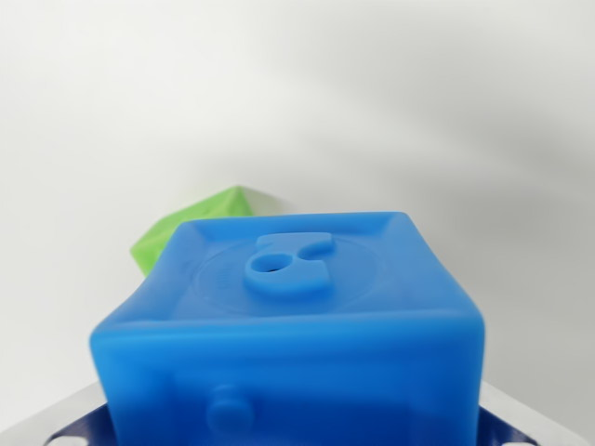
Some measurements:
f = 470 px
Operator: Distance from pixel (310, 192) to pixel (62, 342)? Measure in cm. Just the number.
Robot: 19.2
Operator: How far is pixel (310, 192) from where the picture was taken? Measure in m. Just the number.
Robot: 0.284
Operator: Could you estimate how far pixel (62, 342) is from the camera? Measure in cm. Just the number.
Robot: 31.3
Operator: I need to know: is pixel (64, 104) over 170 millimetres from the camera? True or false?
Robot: True.
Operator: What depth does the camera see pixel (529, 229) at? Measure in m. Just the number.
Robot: 0.290
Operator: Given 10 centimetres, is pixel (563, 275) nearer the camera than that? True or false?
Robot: False.
